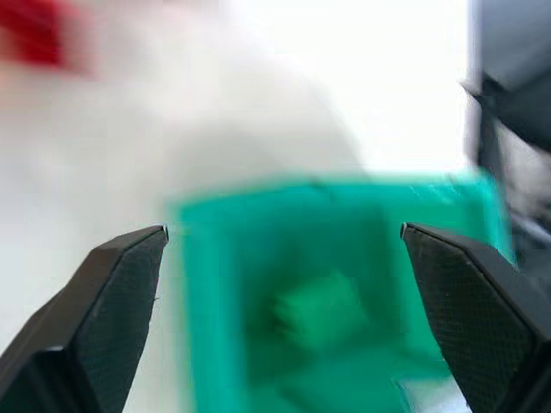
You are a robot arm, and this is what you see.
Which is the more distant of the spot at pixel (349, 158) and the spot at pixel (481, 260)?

The farther one is the spot at pixel (349, 158).

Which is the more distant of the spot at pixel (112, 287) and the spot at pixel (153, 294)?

The farther one is the spot at pixel (153, 294).

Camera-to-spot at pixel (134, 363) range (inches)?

Depth: 3.0 in.

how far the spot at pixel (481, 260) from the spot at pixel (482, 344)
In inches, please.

Around 0.6 in.

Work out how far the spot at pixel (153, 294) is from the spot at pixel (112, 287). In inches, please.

1.1 in or so.

